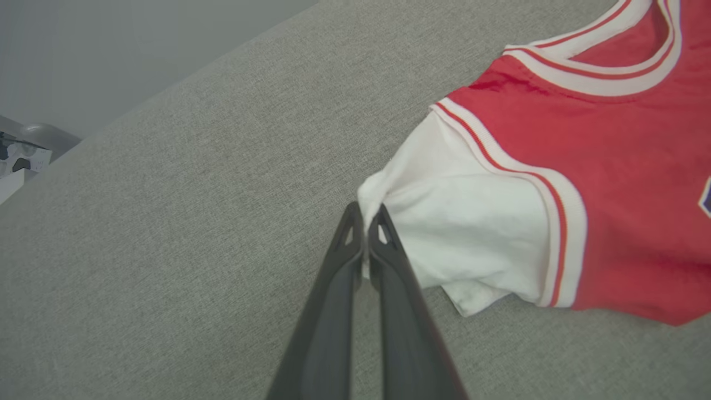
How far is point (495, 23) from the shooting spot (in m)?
0.206

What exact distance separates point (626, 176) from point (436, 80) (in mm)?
127

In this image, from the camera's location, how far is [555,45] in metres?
0.189

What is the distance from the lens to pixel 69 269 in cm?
18.3

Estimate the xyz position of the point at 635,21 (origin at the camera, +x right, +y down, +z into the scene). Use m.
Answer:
(0.208, -0.126, 0.186)

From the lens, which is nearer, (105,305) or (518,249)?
(518,249)

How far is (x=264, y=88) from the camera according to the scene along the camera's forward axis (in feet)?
0.694

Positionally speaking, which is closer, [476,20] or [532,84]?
[532,84]

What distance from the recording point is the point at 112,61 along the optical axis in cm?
36.8

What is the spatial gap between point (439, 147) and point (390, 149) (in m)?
0.033

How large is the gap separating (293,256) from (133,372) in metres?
0.121

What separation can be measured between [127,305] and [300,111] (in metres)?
0.173

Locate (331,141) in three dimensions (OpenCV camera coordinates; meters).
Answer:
(-0.016, -0.035, 0.187)

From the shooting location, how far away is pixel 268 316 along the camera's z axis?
0.519ft

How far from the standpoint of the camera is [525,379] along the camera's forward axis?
0.140m

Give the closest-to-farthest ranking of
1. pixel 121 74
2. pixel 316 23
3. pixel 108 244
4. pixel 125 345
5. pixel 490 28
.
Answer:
1. pixel 125 345
2. pixel 108 244
3. pixel 490 28
4. pixel 316 23
5. pixel 121 74

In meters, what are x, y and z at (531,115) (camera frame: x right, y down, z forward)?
(0.115, -0.050, 0.174)

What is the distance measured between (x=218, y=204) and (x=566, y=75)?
252mm

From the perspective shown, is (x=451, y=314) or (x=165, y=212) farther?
(x=165, y=212)

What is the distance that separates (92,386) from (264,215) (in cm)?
15.3

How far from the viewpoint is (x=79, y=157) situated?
223mm

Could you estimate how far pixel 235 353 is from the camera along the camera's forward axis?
15.5 centimetres

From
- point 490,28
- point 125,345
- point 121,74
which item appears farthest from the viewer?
point 121,74
